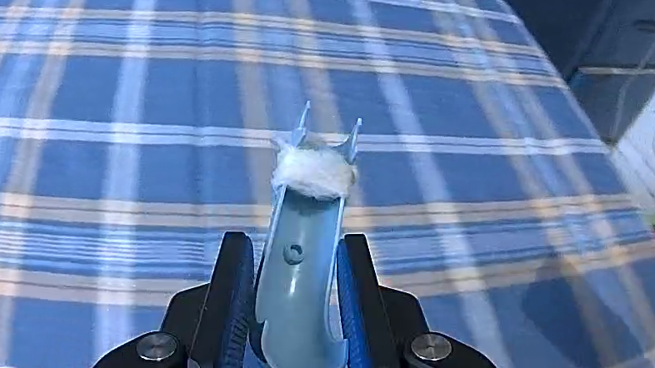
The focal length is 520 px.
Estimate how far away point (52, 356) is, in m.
0.157
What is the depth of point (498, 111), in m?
0.317
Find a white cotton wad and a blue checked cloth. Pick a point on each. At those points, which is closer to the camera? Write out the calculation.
White cotton wad: pixel (312, 171), depth ≈ 13.1 cm
Blue checked cloth: pixel (2, 156), depth ≈ 21.5 cm
Depths: 13.1 < 21.5
Closer to the camera: white cotton wad
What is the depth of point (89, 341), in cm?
16.6
